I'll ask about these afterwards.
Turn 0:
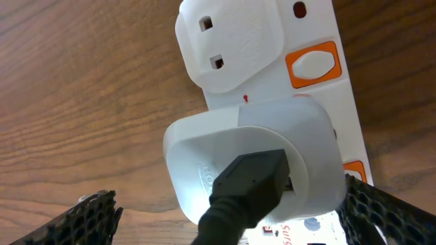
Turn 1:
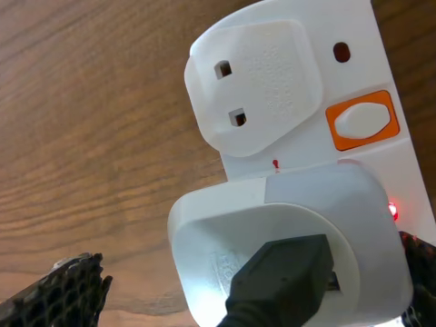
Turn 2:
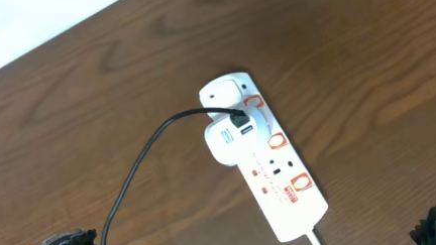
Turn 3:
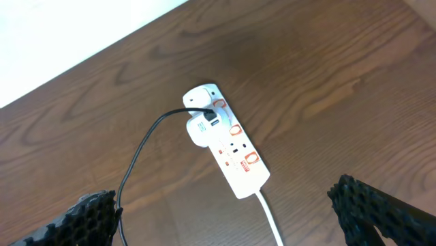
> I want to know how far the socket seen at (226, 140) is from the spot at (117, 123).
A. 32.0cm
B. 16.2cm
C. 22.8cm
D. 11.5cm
C.
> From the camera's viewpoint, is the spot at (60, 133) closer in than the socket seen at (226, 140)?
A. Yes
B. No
B.
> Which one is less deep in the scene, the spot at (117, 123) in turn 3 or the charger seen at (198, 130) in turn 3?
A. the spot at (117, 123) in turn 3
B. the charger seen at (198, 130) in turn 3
B.
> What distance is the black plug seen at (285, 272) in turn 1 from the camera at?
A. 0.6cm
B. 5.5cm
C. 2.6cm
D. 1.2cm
B.
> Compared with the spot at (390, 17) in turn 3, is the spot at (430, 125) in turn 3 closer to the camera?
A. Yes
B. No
A.
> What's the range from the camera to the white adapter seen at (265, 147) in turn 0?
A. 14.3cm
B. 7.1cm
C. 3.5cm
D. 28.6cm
B.
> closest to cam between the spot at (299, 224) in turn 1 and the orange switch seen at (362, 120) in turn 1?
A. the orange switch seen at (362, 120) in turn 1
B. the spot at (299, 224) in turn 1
B.
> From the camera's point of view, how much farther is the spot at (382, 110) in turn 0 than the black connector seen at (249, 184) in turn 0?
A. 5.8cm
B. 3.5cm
A.
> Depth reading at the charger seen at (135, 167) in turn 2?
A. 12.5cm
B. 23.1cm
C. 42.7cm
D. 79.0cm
C.
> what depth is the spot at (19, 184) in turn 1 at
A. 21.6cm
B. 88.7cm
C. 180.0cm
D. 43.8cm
A.
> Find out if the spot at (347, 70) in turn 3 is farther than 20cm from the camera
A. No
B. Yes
B.
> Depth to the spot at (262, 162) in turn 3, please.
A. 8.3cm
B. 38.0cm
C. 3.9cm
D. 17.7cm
B.
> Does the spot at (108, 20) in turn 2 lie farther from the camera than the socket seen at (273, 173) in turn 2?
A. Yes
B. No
A.
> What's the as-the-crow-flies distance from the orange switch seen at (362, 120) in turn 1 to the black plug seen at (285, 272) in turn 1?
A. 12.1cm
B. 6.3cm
B.
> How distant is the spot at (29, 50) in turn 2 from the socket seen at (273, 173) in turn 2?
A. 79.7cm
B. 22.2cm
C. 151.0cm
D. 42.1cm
D.
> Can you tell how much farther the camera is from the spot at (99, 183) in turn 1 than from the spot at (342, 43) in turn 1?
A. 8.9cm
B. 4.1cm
A.
